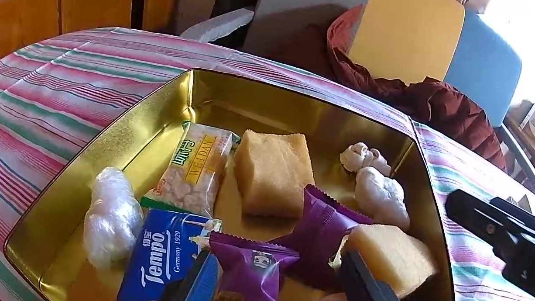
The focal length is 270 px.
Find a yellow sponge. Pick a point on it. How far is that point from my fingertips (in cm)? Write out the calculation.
Where the fingertips would meet: at (277, 253), depth ≈ 13.1 cm
Yellow sponge: at (273, 171), depth ≈ 20.2 cm
Ahead = object depth - fingertip depth = 20.2 - 13.1 = 7.1 cm
Right of the fingertips ≈ -0.3 cm
Down from the fingertips ≈ -4.4 cm
Total distance = √(ahead² + right² + down²) = √(7.1² + (-0.3)² + (-4.4)²) = 8.4 cm
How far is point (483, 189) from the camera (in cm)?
36.9
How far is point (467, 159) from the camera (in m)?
0.422
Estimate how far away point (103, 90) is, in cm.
29.3
